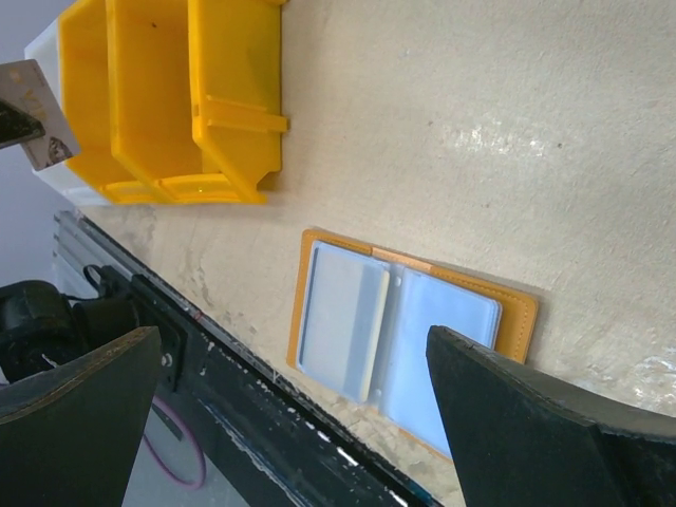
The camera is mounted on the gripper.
Query: remaining TCP advance to the grey credit card?
Result: 27.5cm
Query: How far is the grey credit card laterally from where the fingertips are?
Result: left 22.4cm
